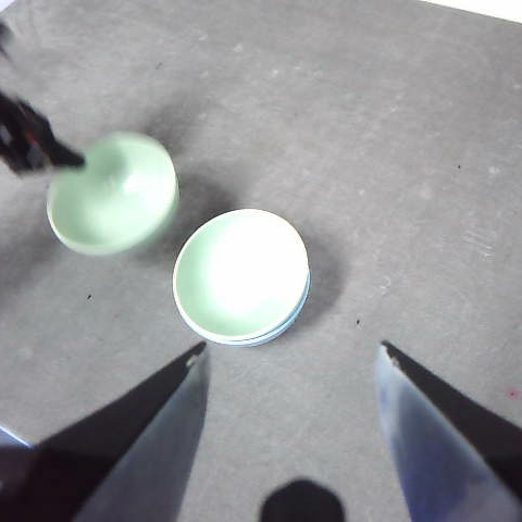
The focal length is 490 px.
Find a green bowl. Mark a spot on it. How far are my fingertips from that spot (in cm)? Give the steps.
Where the fingertips would meet: at (294, 354), depth ≈ 13.4 cm
Green bowl: at (113, 203), depth ≈ 56.0 cm
Ahead = object depth − fingertip depth = 56.0 − 13.4 = 42.6 cm
Right of the fingertips ≈ -20.6 cm
Down from the fingertips ≈ -8.9 cm
Total distance = √(ahead² + right² + down²) = √(42.6² + (-20.6)² + (-8.9)²) = 48.1 cm
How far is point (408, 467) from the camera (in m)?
0.109
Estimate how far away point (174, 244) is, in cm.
57.5
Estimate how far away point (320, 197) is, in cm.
58.9
